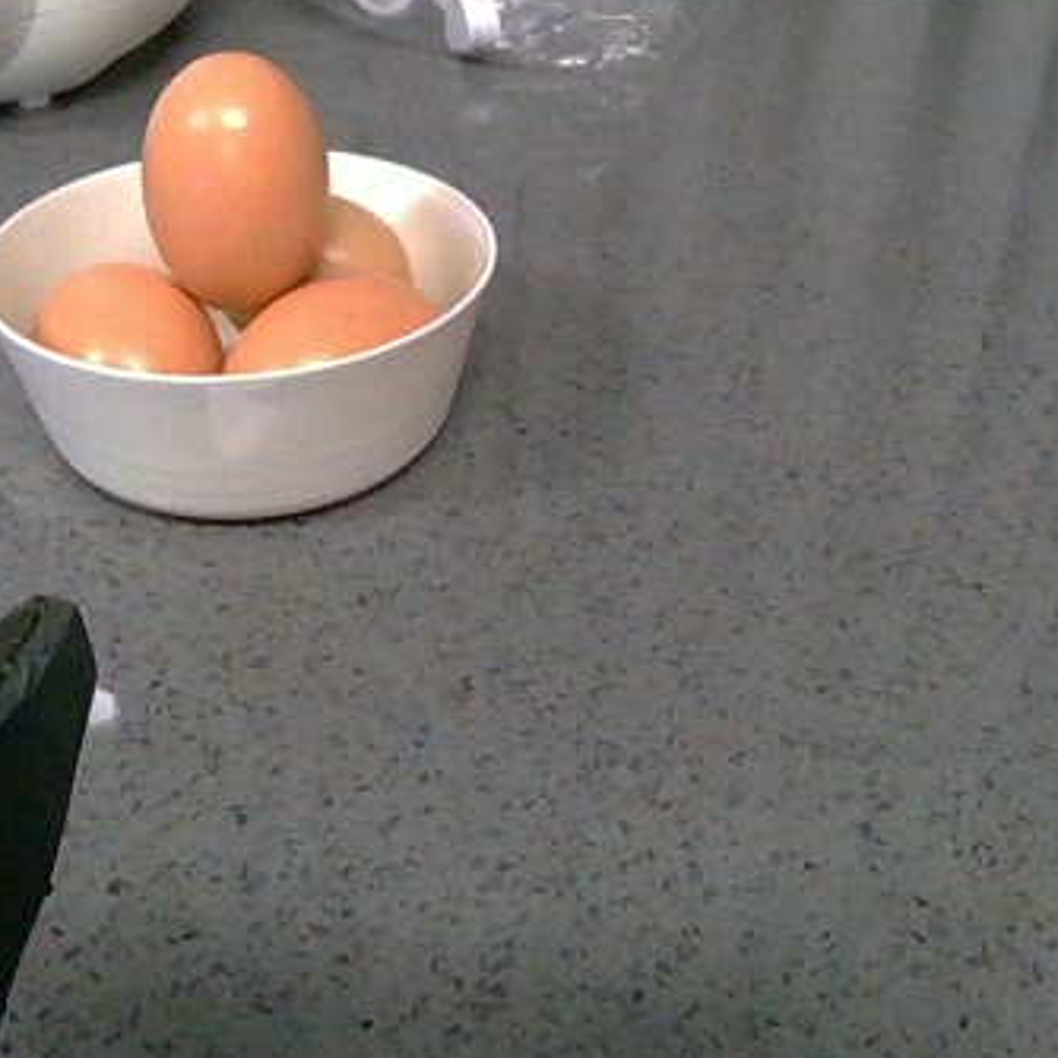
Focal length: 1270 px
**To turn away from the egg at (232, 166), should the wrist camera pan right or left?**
right

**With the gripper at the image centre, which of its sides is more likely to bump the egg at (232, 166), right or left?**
left

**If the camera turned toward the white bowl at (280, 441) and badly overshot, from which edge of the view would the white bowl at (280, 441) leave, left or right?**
right

